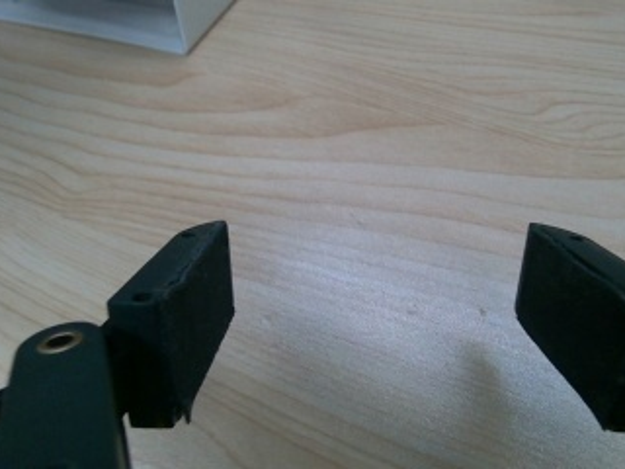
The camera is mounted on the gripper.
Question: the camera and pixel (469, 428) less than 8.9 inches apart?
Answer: yes

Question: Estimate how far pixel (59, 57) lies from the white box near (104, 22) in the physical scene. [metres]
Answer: Just about 0.030 metres.

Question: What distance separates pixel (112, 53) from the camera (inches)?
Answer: I'd estimate 8.2 inches.

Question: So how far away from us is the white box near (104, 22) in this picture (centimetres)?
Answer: It's roughly 22.3 centimetres from the lens.

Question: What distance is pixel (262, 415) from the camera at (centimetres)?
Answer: About 11.2 centimetres.

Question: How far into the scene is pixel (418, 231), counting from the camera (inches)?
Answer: 5.4 inches from the camera.

